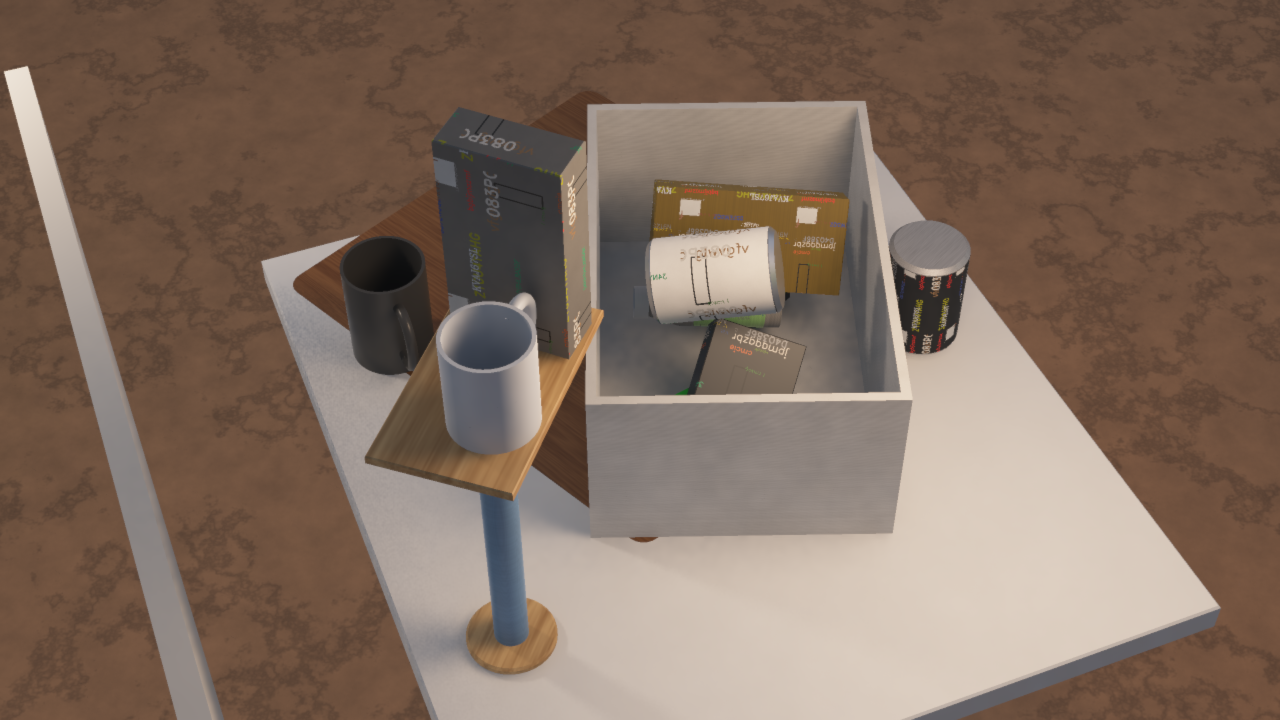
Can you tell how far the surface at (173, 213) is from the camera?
About 3.20 m from the camera.

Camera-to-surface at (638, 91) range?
3.43 m from the camera.

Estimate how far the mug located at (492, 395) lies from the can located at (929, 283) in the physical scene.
It's about 0.59 m.

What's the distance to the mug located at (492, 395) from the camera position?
It's roughly 1.21 m from the lens.

